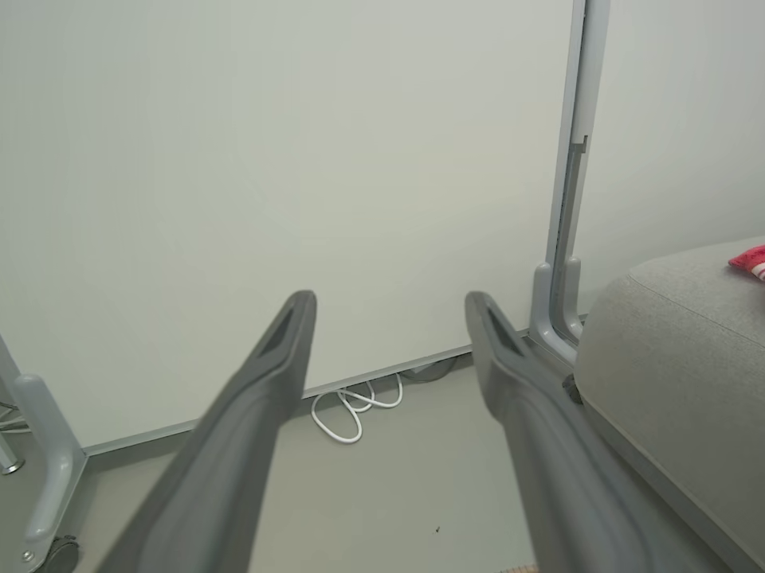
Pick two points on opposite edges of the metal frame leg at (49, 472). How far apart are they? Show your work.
Real size ≈ 23.2 cm
Edges: (46, 385), (52, 542)
Size in pixels = √((52 - 46)² + (542 - 385)²) = 157 px
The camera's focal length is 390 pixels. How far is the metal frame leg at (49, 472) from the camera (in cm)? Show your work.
Depth = focal length × real size / size in pixels = 390 × 23.2 / 157 = 57.6 cm
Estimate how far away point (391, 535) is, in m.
0.581
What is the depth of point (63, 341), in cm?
58.6
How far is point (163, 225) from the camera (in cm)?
57.2
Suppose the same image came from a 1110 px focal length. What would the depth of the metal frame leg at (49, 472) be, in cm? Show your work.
Depth = focal length × real size / size in pixels = 1110 × 23.2 / 157 = 164.0 cm
